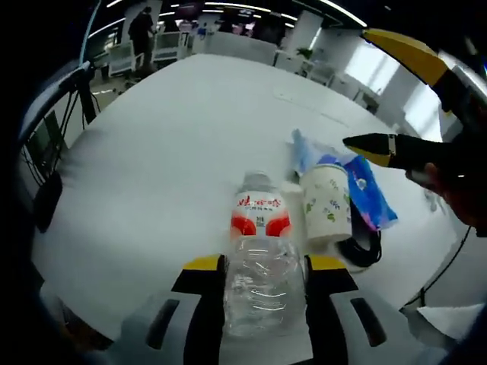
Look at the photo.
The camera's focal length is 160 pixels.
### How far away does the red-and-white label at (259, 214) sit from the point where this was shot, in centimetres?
9.2

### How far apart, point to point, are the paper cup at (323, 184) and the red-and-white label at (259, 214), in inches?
4.3

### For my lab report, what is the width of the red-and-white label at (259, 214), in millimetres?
34

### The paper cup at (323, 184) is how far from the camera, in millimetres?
171

